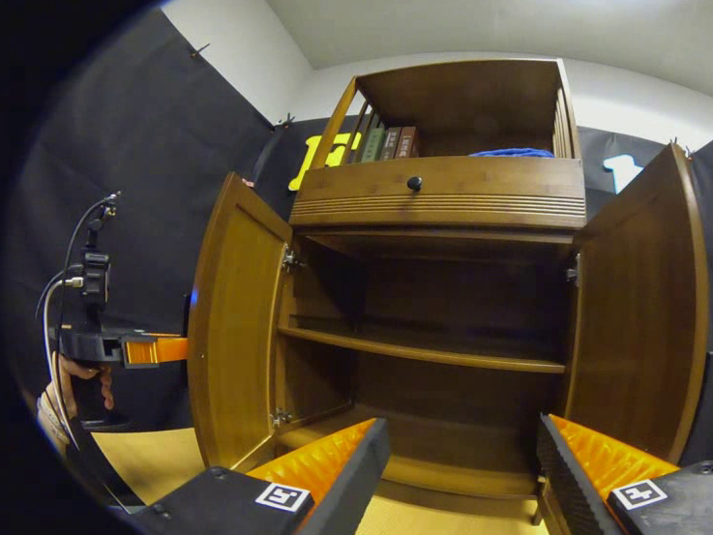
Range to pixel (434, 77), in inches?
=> Approximately 29.1 inches.
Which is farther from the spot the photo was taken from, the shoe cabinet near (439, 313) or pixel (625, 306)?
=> Probably the shoe cabinet near (439, 313).
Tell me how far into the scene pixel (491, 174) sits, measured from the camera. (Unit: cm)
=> 47.1 centimeters from the camera.
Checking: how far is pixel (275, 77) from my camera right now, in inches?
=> 74.7 inches or so.
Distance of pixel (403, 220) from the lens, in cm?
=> 51.7 centimeters.
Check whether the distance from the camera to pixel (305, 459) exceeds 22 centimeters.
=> Nope.
